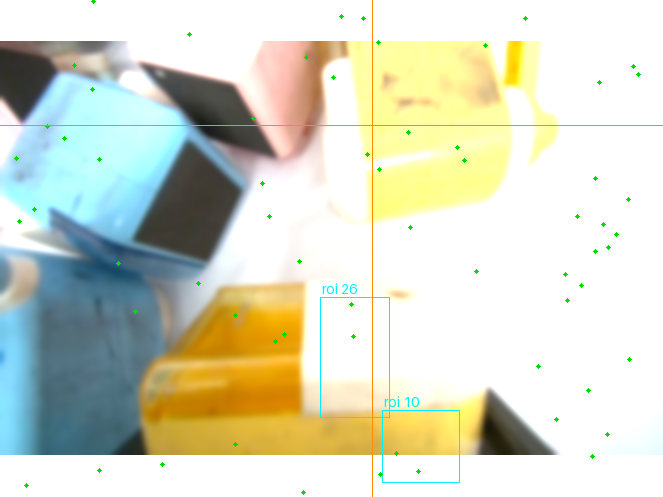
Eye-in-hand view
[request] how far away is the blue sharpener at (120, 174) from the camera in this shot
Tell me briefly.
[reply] Somewhere near 82 mm.
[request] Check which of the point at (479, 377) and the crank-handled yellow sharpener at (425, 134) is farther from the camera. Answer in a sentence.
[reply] The crank-handled yellow sharpener at (425, 134) is more distant.
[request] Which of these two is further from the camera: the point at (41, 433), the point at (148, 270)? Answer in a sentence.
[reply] It's the point at (148, 270).
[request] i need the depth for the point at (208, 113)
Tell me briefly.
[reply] Close to 101 mm.
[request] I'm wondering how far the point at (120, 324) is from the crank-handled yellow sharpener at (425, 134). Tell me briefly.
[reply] Roughly 126 mm.
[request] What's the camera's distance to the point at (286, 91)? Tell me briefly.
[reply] Roughly 101 mm.
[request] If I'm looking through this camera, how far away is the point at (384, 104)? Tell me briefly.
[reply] Estimated at 85 mm.
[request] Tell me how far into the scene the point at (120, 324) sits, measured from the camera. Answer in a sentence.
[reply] It's about 96 mm away.
